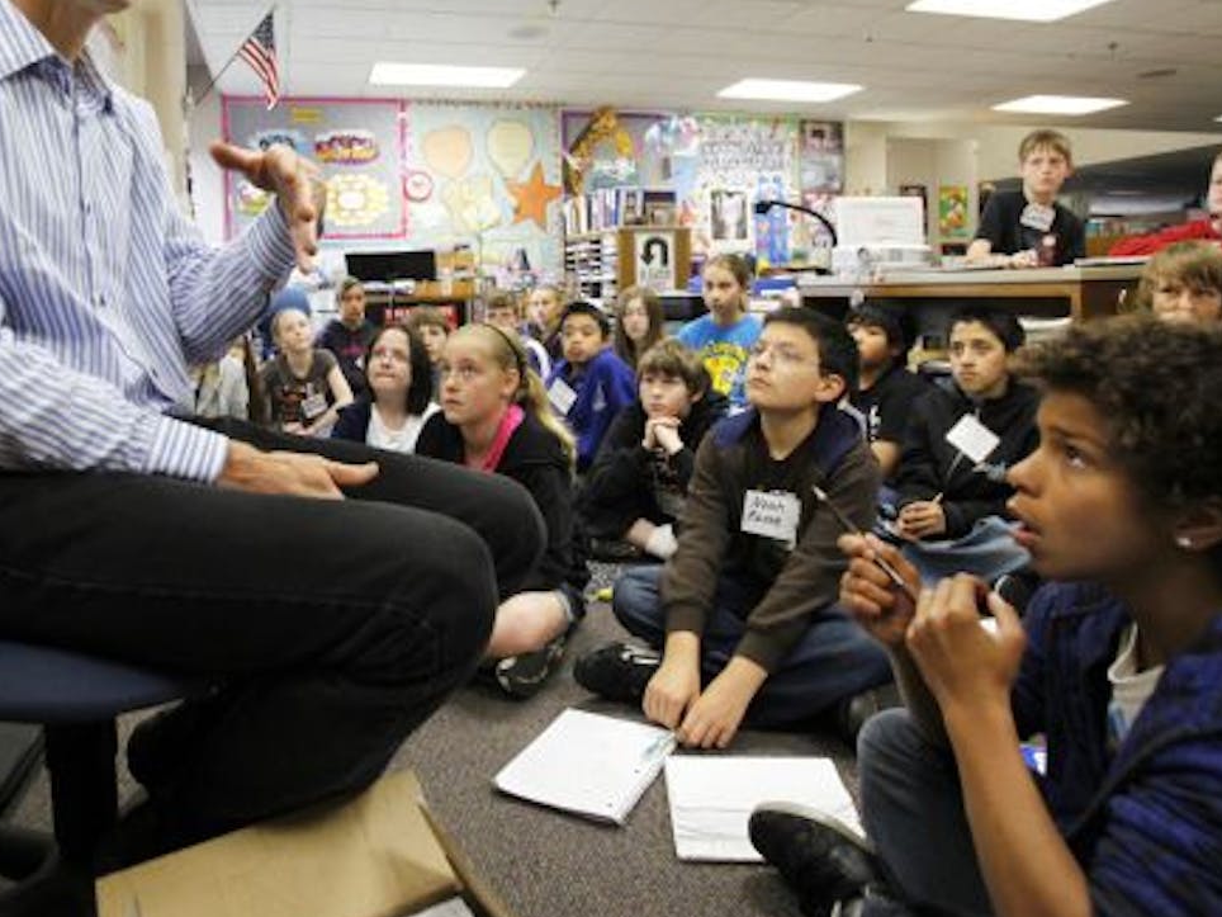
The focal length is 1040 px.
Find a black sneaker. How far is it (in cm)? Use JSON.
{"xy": [813, 855], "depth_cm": 123.1}
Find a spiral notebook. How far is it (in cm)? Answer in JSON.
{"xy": [588, 765], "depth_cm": 160.3}
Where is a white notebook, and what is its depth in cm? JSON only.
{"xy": [737, 795], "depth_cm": 150.2}
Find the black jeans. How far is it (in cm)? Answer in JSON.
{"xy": [219, 595], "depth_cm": 87.3}
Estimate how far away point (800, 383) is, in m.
1.922
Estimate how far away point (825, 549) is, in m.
1.815
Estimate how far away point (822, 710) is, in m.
1.770
